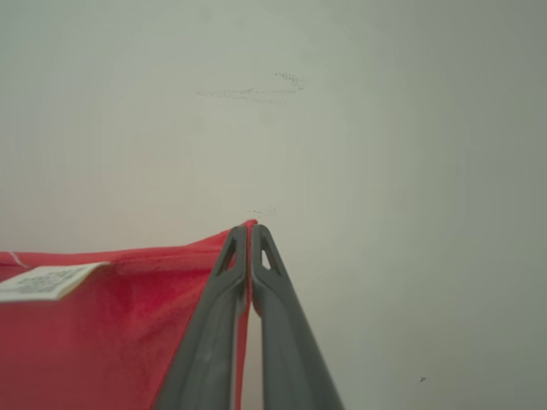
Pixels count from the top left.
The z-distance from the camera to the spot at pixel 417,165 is 33 centimeters.
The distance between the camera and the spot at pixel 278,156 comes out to 33 centimeters.
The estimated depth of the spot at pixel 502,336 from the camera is 27 centimeters.
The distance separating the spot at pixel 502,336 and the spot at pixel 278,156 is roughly 29 centimeters.
